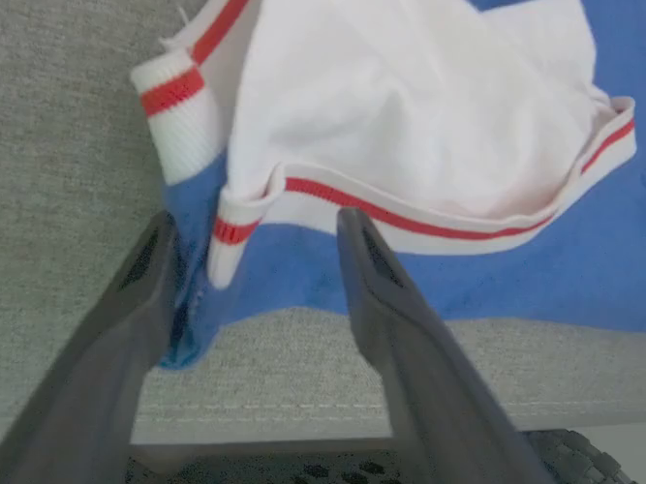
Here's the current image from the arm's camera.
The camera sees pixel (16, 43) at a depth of 9.7 centimetres.
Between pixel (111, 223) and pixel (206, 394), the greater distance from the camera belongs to pixel (206, 394).
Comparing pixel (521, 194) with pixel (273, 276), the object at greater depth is pixel (521, 194).
